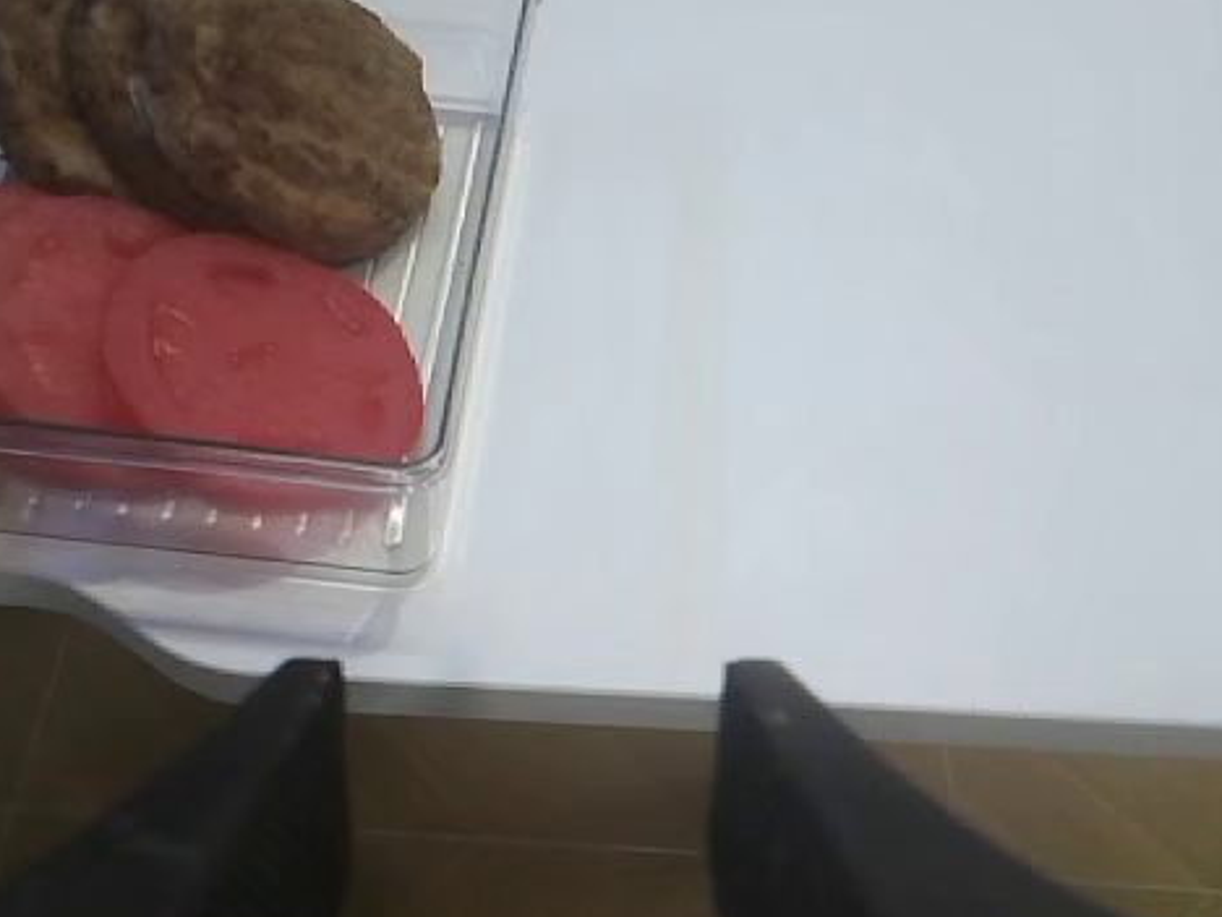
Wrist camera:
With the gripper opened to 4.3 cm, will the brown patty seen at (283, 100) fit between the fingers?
no
